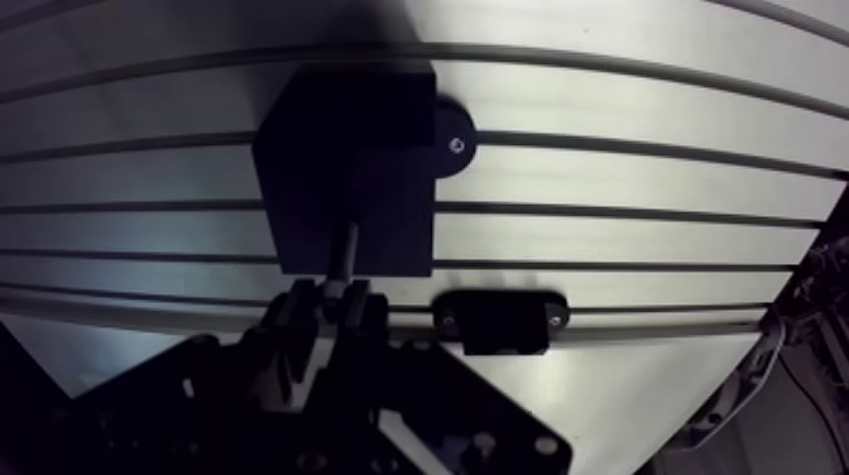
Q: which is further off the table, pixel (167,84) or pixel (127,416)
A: Pixel (127,416)
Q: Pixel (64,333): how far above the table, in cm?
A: 1.7 centimeters
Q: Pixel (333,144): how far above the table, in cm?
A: 6.7 centimeters
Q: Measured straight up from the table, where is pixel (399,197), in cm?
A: 6.9 centimeters
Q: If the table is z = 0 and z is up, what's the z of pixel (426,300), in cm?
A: 0.0 centimeters
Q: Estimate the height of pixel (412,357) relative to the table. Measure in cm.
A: 15.8 centimeters
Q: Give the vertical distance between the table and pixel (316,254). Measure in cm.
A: 7.1 centimeters
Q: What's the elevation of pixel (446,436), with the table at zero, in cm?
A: 17.9 centimeters
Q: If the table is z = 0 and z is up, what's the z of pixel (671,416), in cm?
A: 1.8 centimeters
